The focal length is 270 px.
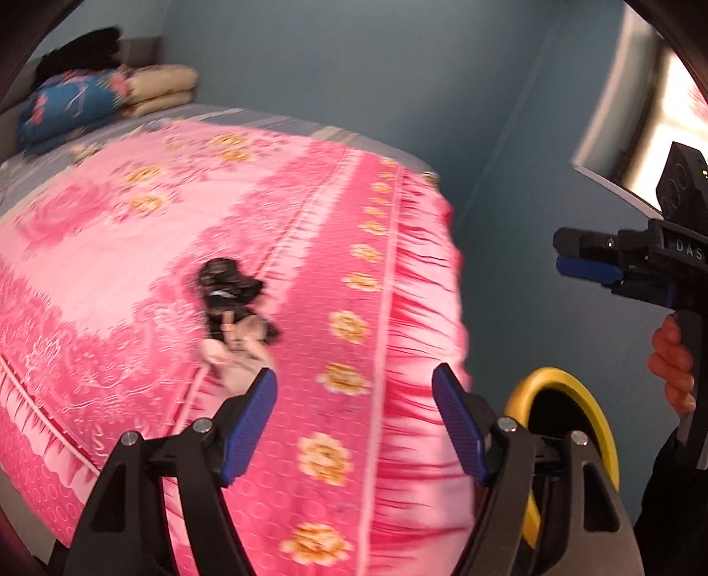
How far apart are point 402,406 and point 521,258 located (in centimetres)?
84.7

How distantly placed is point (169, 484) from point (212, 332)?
0.525ft

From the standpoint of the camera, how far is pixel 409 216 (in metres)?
0.63

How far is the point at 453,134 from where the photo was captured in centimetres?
130.4

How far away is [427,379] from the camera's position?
0.31 m

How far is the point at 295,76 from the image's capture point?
1217 millimetres

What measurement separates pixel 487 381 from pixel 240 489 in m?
0.84

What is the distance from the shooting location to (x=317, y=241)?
0.46 meters

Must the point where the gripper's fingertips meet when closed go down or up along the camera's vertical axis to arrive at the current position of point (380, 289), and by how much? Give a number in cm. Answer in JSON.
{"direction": "up", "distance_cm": 5.2}

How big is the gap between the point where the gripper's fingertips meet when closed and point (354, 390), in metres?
0.16

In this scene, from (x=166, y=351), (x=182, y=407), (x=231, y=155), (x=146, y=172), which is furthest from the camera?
(x=231, y=155)

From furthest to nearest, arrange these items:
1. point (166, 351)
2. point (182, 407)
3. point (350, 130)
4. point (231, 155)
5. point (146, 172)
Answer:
point (350, 130), point (231, 155), point (146, 172), point (166, 351), point (182, 407)

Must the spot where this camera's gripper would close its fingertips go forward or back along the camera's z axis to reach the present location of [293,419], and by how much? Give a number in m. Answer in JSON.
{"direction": "forward", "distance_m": 0.104}

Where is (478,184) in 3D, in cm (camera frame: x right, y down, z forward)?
(77.4, -72.9, 146.4)

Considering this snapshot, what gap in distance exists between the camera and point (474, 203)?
4.773 feet

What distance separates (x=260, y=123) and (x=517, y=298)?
136.5cm

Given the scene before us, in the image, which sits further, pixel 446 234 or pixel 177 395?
pixel 446 234

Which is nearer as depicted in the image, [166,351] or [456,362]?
[166,351]

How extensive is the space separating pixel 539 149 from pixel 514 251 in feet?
1.65

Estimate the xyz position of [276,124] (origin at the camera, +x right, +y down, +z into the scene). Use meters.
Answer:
(-0.392, -0.891, 1.126)

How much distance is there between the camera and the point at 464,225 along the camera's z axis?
1510 mm

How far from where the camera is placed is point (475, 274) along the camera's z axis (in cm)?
118.8

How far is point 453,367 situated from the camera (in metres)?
0.34

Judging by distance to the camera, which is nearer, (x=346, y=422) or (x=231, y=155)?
(x=346, y=422)

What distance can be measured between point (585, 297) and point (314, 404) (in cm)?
67.2

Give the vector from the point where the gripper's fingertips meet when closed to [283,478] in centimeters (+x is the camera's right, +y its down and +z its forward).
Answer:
(-5.9, 11.5, 5.9)

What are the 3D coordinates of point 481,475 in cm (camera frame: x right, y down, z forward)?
(3.8, 5.2, 6.2)
